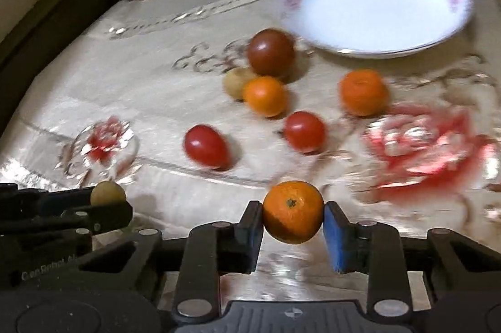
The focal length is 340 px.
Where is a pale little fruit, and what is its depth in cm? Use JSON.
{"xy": [236, 82], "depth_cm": 25.7}
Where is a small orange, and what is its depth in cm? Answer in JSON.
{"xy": [293, 211], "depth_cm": 13.0}
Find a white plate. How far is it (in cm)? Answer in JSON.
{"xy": [378, 14], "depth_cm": 30.0}
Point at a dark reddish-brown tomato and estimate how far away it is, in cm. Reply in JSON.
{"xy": [271, 52], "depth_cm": 25.4}
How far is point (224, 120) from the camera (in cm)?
26.0
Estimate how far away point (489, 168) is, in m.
0.195
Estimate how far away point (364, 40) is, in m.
0.281
